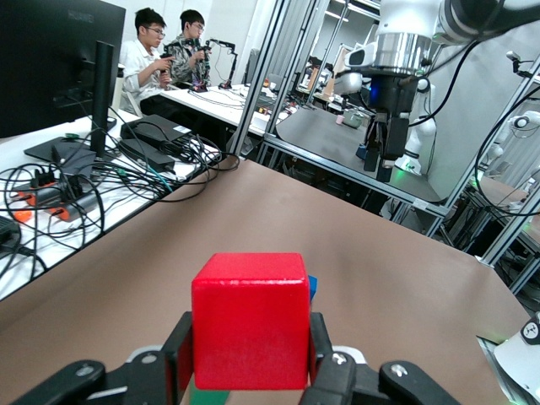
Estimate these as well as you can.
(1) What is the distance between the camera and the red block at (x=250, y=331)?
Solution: Roughly 5.5 inches.
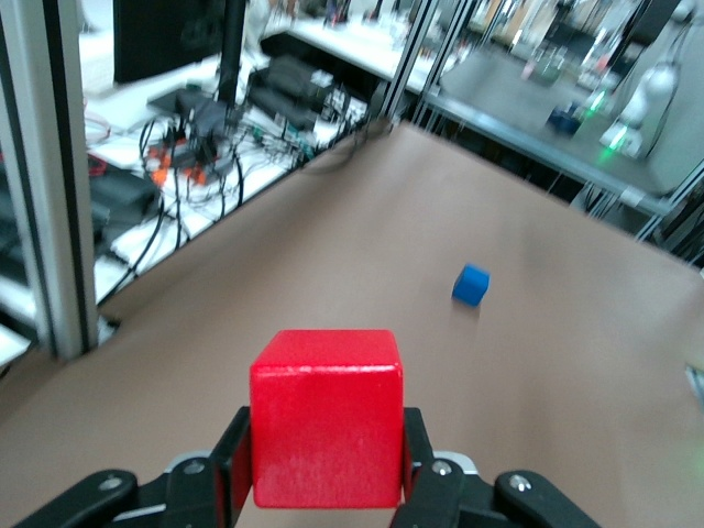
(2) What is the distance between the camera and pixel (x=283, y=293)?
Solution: Roughly 25.9 inches.
